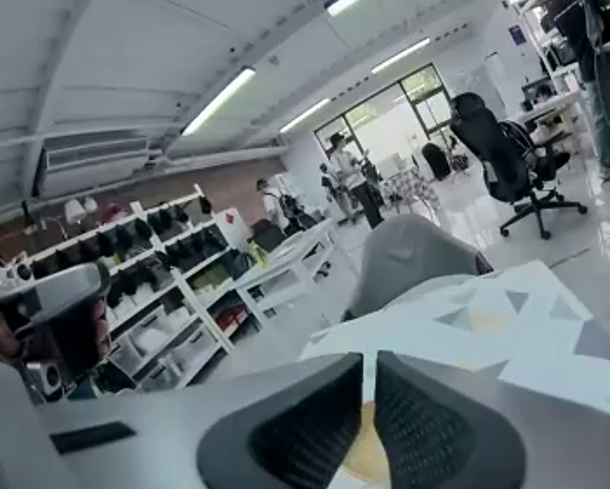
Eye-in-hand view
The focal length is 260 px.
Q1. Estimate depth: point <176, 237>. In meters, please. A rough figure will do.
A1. The camera's distance to point <176, 237> comes out to 3.2 meters.

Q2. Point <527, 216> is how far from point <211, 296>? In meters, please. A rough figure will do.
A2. The straight-line distance between point <211, 296> and point <527, 216> is 3.6 meters.

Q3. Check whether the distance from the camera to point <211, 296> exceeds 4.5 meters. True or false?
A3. false

